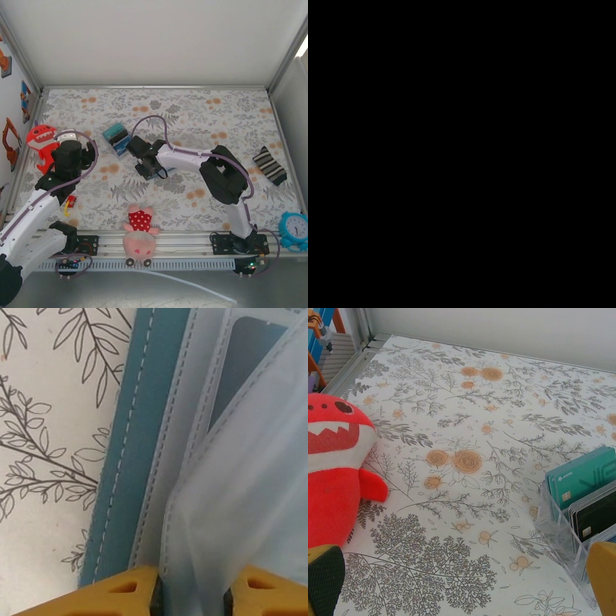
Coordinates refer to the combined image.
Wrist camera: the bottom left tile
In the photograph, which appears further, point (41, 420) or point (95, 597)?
point (41, 420)

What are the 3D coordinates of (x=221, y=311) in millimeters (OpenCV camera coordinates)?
(15, -34, 89)

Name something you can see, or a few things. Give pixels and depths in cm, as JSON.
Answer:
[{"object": "open slate-blue bi-fold card holder", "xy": [136, 414], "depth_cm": 9.6}]

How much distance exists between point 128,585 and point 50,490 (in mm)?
33

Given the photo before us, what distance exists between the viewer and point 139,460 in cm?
9.8

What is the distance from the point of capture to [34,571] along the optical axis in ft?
0.354

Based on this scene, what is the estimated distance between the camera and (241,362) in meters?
0.090

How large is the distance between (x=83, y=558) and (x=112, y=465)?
0.084 ft

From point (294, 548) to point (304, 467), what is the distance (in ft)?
0.062

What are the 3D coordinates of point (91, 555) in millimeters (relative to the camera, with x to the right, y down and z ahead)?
(-15, 23, 106)

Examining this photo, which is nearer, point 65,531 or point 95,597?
point 95,597

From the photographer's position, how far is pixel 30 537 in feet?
0.347

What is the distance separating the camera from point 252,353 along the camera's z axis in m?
0.090

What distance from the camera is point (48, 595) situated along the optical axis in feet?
0.360

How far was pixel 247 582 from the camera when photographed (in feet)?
0.267

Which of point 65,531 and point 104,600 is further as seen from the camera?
point 65,531

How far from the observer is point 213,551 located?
9.0 cm
